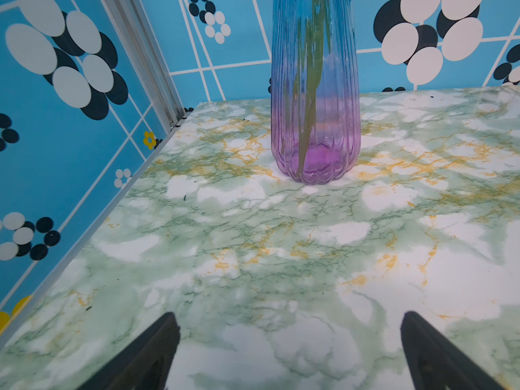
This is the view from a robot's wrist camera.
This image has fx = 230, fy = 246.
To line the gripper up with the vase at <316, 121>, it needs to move 0.032 meters to the right.
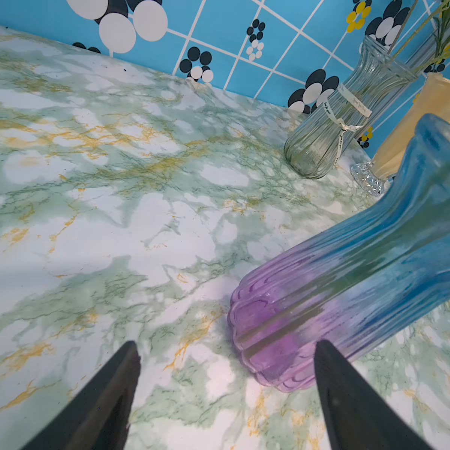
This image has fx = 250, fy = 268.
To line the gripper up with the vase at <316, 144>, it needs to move 0.171 meters to the right.
